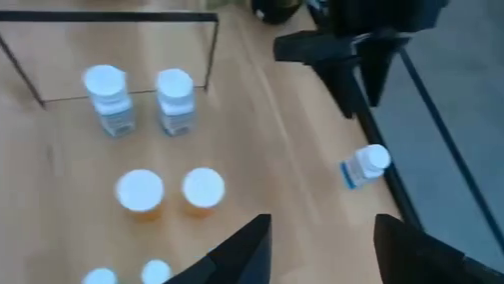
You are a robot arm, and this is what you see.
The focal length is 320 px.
Please report the distance between the fingertips and the white bottle at 362,168.
1) 207 mm
2) 394 mm
3) 1427 mm
4) 750 mm
Answer: 2
Could you estimate how far the white cap at 139,185 is from the fingertips of the gripper?
1) 74 mm
2) 271 mm
3) 39 mm
4) 141 mm
Answer: 2
